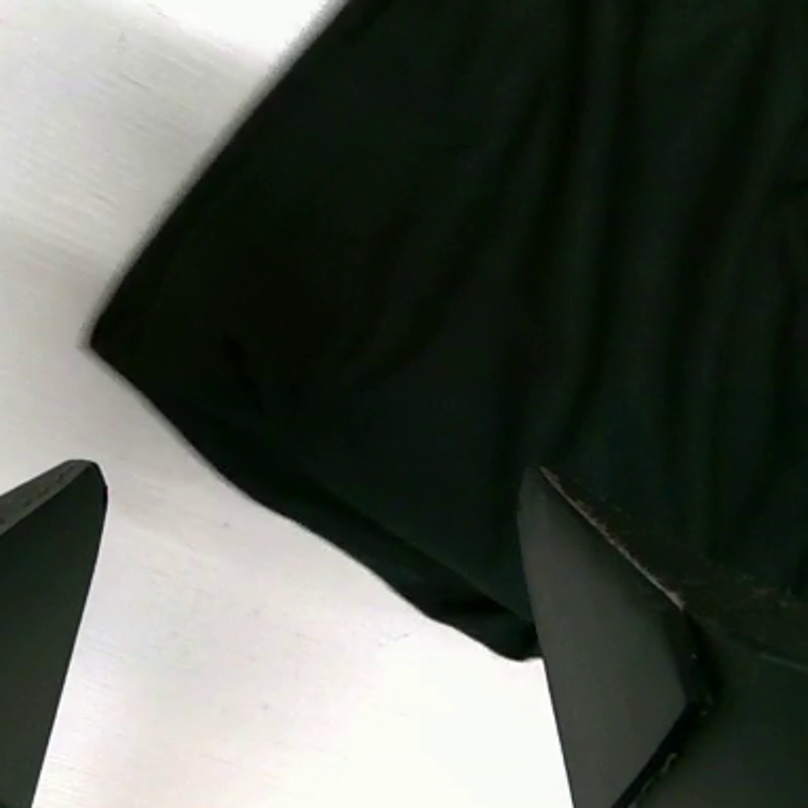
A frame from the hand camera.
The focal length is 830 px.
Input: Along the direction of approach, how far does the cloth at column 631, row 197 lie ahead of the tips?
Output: approximately 0.110 metres
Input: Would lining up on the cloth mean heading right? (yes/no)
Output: yes
